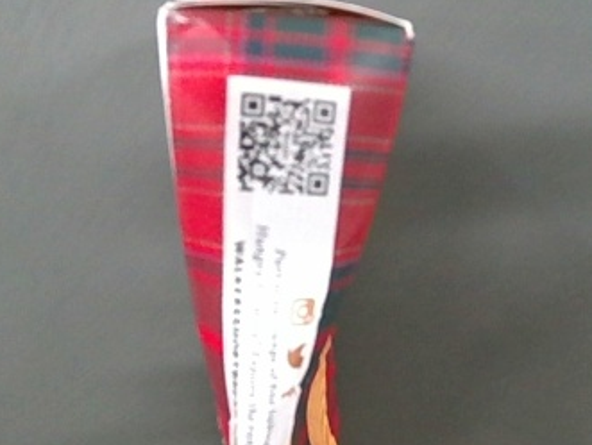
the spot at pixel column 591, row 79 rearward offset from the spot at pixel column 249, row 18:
4 in
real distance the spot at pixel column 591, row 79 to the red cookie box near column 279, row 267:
6 in
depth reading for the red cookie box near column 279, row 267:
5 in
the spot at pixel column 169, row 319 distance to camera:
9 in
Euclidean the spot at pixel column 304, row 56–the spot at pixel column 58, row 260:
6 in
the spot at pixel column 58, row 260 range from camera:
9 in
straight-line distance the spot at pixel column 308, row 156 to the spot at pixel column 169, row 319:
5 in
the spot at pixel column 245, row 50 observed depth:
5 in
